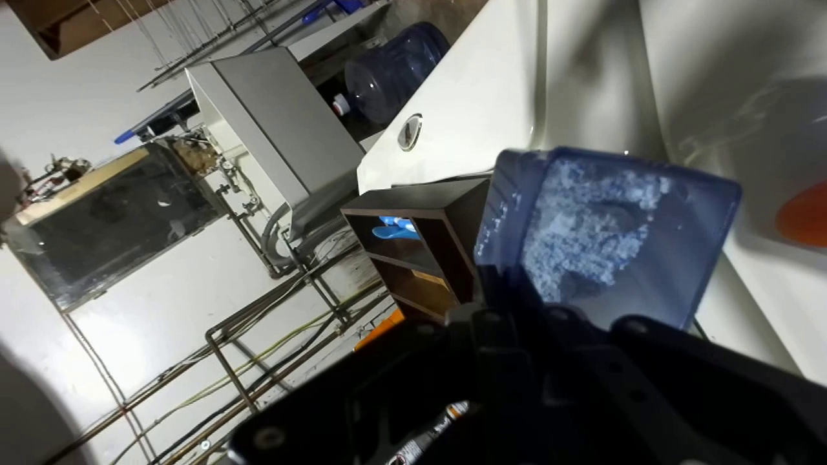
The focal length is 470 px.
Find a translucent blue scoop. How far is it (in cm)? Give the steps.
Pixel: (604, 228)
Opposite edges: (485, 207), (713, 266)
Size in pixels = sqrt((713 - 485)**2 + (266 - 207)**2) = 236 px
Real size ~ 8.2 cm
Depth = focal length * real size / size in pixels = 470 * 8.2 / 236 = 16.3 cm
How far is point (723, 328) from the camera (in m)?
0.285
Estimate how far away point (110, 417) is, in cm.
238.4
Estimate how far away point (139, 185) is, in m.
2.621
